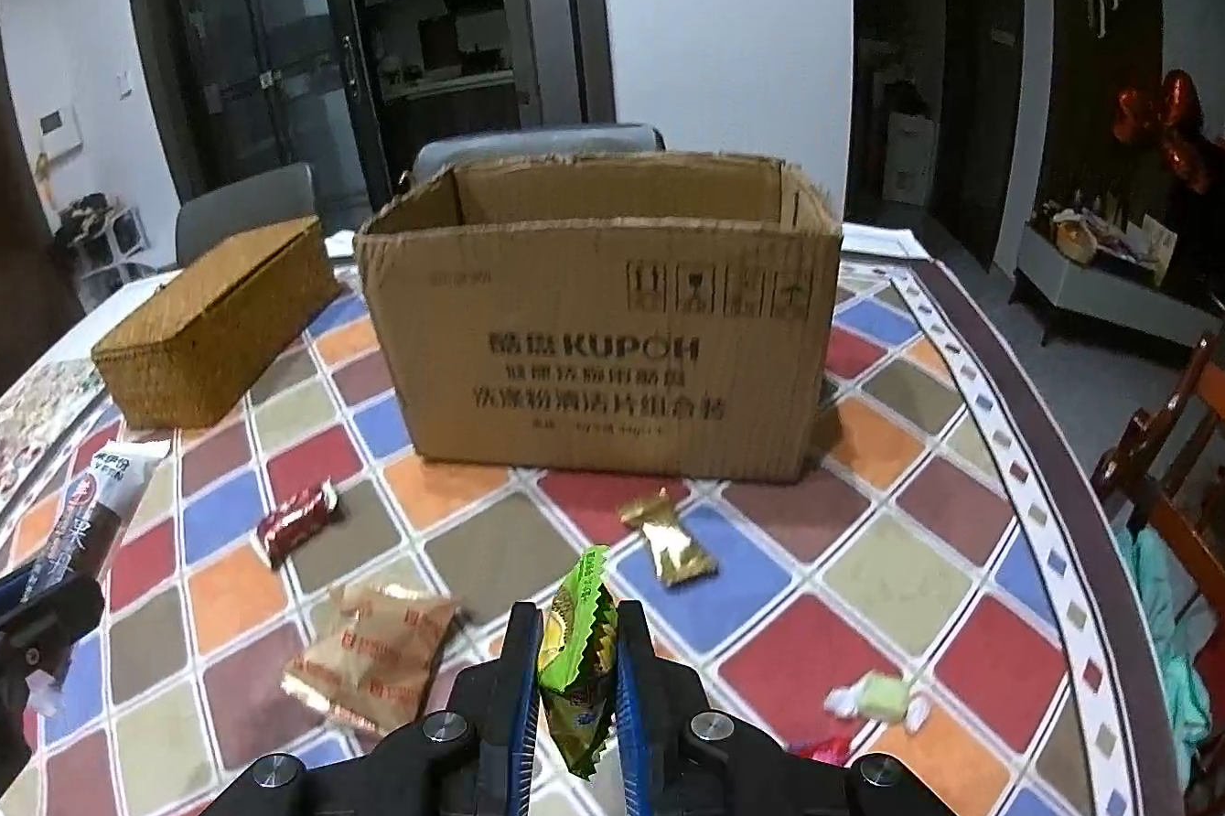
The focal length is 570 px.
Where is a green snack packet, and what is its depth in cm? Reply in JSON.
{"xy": [574, 664], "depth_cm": 9.3}
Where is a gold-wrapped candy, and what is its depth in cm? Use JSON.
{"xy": [675, 552], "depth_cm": 27.6}
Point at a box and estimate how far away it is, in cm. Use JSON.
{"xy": [619, 313], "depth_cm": 25.0}
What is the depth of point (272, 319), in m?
0.476
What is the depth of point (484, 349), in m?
0.279
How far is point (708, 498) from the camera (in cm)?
31.0
